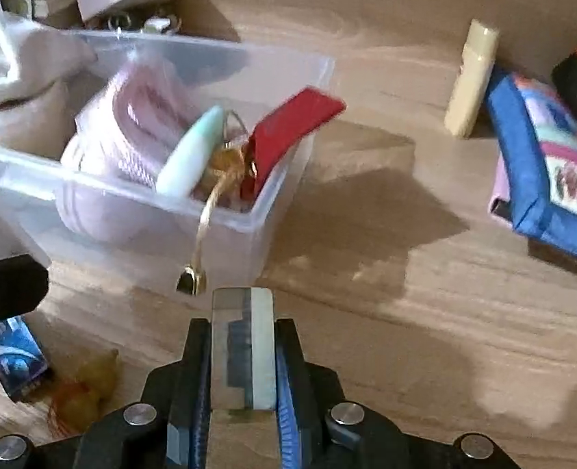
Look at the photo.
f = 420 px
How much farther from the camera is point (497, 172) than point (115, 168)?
11.7cm
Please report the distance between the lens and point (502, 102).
28.7cm
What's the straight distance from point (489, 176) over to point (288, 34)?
22.1cm
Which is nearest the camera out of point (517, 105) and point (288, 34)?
Point (517, 105)
